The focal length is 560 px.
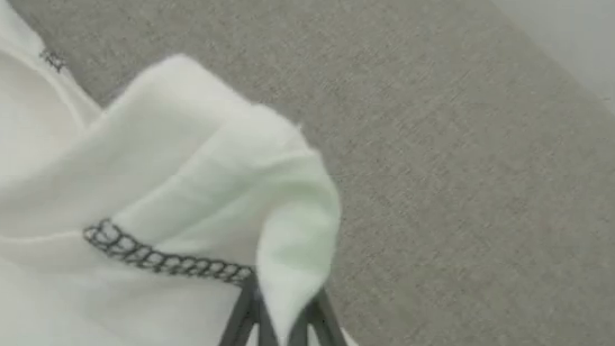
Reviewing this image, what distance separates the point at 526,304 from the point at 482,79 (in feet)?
0.360

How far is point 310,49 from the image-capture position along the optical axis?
0.231 m

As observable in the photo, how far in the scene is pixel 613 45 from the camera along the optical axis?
388 mm

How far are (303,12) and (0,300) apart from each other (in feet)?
0.538

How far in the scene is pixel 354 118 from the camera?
221 millimetres

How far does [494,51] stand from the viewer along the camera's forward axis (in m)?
0.281

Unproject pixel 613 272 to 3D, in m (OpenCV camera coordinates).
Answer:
(0.128, 0.042, 0.235)

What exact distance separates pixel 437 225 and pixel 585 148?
10.7 cm

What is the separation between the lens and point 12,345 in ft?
0.428

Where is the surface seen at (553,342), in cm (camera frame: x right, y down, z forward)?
(9.1, 6.3, 20.4)

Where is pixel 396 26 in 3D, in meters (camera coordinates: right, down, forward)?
(0.040, -0.066, 0.261)

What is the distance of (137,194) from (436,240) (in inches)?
4.96

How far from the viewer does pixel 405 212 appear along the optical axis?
20.7 centimetres

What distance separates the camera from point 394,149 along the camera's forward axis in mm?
221

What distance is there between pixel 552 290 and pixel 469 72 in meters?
0.106

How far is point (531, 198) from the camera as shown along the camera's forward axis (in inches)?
9.35

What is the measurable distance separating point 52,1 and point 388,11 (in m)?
0.144

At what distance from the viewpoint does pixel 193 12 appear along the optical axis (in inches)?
8.56
